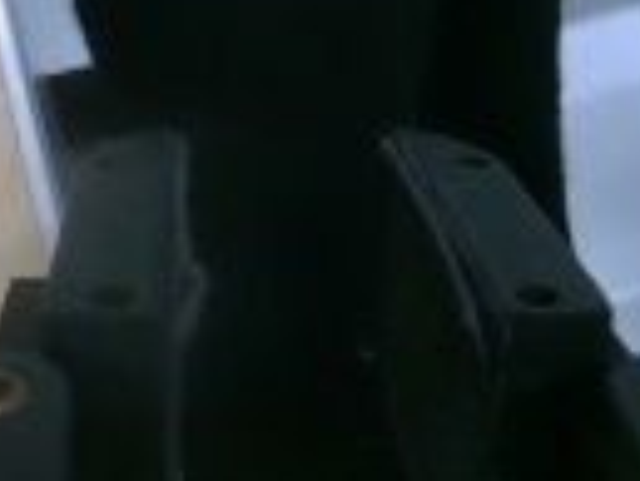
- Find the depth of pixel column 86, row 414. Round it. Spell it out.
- eight centimetres
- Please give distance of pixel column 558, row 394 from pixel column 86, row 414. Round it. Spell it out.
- three centimetres
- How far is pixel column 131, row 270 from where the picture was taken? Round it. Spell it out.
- eight centimetres
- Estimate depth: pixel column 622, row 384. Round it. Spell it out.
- seven centimetres
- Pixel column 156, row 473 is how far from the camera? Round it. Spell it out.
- eight centimetres
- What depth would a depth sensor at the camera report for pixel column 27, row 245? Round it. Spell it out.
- twenty-one centimetres
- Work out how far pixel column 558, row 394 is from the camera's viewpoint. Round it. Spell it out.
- eight centimetres
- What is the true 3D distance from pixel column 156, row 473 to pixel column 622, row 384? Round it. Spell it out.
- three centimetres
